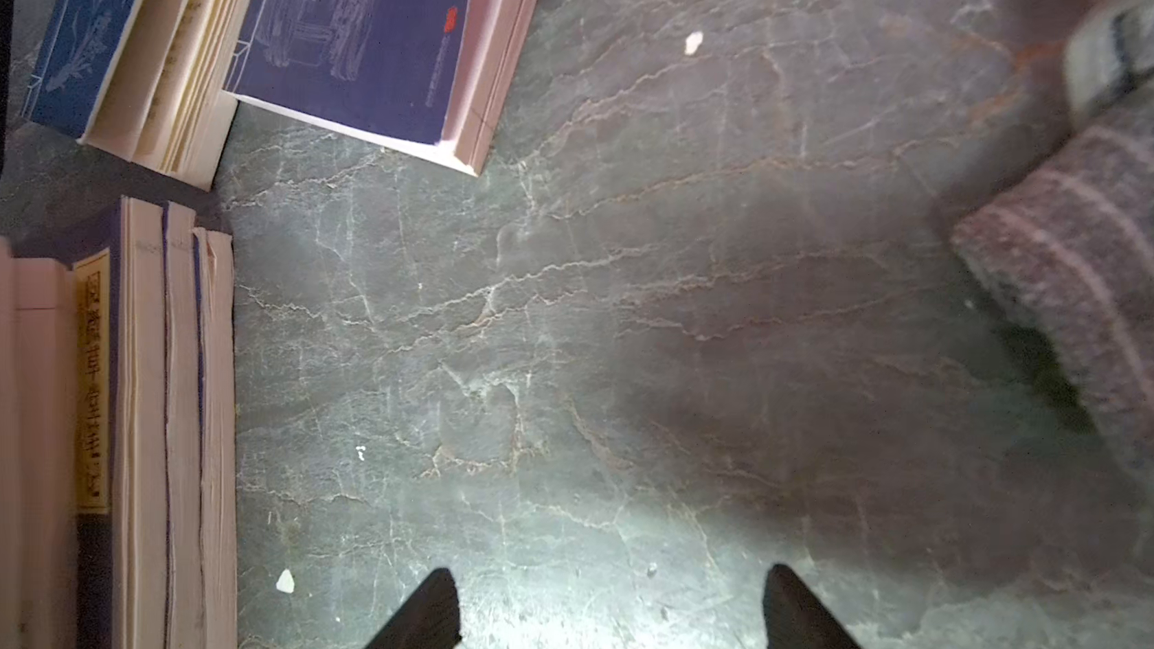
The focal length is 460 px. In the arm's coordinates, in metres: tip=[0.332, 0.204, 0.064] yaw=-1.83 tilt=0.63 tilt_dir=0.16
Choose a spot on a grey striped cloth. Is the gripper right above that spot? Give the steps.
Grey striped cloth: pixel (1126, 248)
Where the gripper would land: (659, 527)
Error right in the image ≈ 0.111 m
Error up in the image ≈ 0.071 m
Image right, in the arm's axes = (cos(yaw), sin(yaw)) = (cos(-1.83), sin(-1.83)) = (-0.256, -0.967)
Image up, in the arm's axes = (-sin(yaw), cos(yaw)) = (0.967, -0.256)
Move = error right · image right + error up · image up = 0.111 · (-0.256, -0.967) + 0.071 · (0.967, -0.256) = (0.040, -0.126) m
New position = tip + move = (0.332, 0.204) + (0.040, -0.126) = (0.372, 0.078) m
Distance to move = √(0.040² + (-0.126)²) = 0.132 m
Lined up (within 0.02 m)? 0.132 ≥ 0.02, so no
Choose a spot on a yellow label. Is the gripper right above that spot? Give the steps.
Yellow label: pixel (91, 268)
Where the gripper would land: (659, 527)
Error right in the image ≈ -0.210 m
Error up in the image ≈ 0.083 m
Image right, in the arm's axes = (cos(yaw), sin(yaw)) = (cos(-1.83), sin(-1.83)) = (-0.256, -0.967)
Image up, in the arm's axes = (-sin(yaw), cos(yaw)) = (0.967, -0.256)
Move = error right · image right + error up · image up = -0.210 · (-0.256, -0.967) + 0.083 · (0.967, -0.256) = (0.134, 0.182) m
New position = tip + move = (0.332, 0.204) + (0.134, 0.182) = (0.466, 0.386) m
Distance to move = √(0.134² + 0.182²) = 0.226 m
Lined up (within 0.02 m)? 0.226 ≥ 0.02, so no
